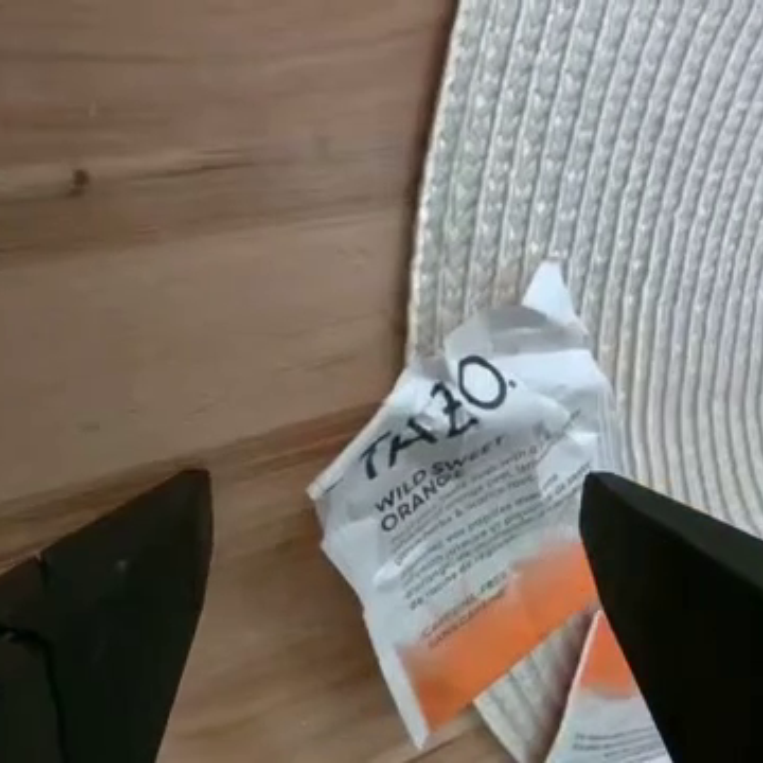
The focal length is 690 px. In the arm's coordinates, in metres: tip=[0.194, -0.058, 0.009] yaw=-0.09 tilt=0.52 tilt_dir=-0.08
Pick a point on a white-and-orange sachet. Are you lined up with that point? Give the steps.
White-and-orange sachet: at (460, 520)
Where the gripper would land: (390, 492)
Error right in the image ≈ 0.015 m
Error up in the image ≈ -0.009 m
Image right, in the arm's axes = (cos(yaw), sin(yaw)) = (cos(-0.09), sin(-0.09)) = (0.996, -0.090)
Image up, in the arm's axes = (-sin(yaw), cos(yaw)) = (0.090, 0.996)
Move = error right * image right + error up * image up = 0.015 * (0.996, -0.090) + (-0.009) * (0.090, 0.996) = (0.014, -0.010) m
Target = tip + move = (0.194, -0.058) + (0.014, -0.010) = (0.208, -0.068) m
Distance to move = sqrt(0.014^2 + (-0.010)^2) = 0.017 m
Lined up (within 0.02 m)? 0.017 < 0.02, so yes
